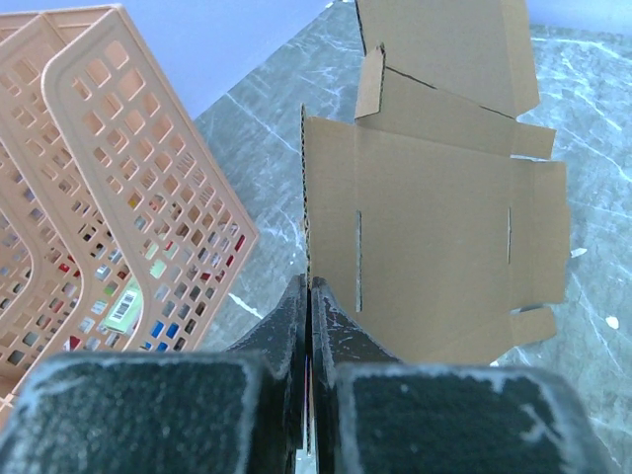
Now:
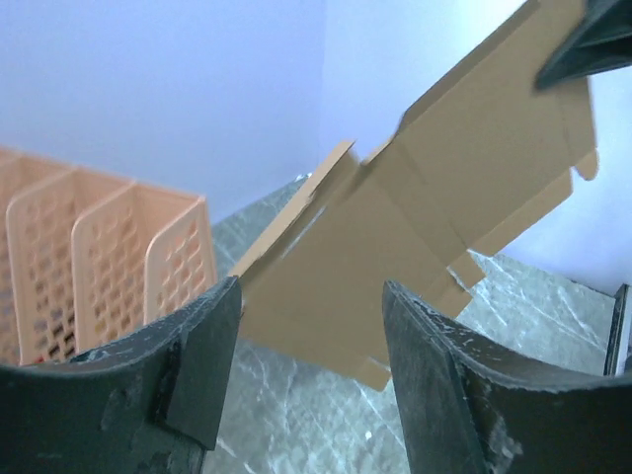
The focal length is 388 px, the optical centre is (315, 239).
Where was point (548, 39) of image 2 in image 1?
out of view
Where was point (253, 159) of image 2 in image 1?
out of view
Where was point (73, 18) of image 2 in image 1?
out of view
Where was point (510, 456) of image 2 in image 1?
on the gripper
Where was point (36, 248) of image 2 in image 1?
out of view
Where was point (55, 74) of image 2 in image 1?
out of view
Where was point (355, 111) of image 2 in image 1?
out of view
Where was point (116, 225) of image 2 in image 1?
[40, 76]
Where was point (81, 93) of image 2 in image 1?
out of view
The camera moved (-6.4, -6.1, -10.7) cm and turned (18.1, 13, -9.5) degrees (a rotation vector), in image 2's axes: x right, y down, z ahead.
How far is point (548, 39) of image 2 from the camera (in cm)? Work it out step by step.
Match in image 1: out of view, so can't triangulate
Depth by eye: about 27.8 cm
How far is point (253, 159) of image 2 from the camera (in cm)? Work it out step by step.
Match in image 1: out of view, so can't triangulate
Depth by eye: about 84.2 cm
